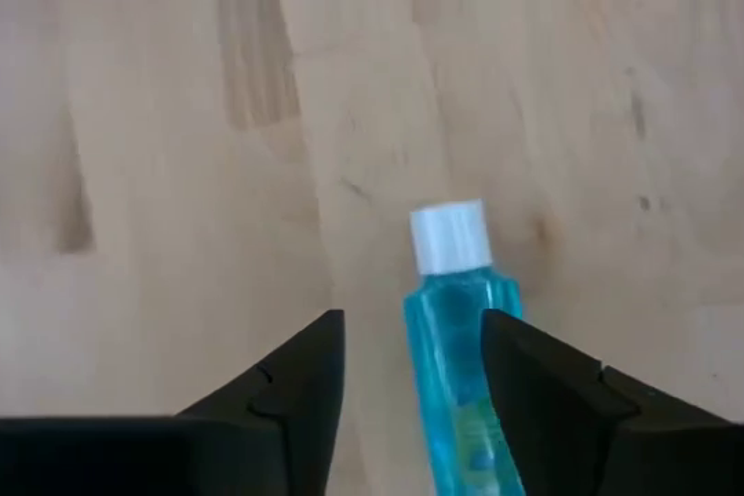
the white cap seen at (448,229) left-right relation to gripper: right
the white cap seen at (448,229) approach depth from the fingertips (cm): 3.1
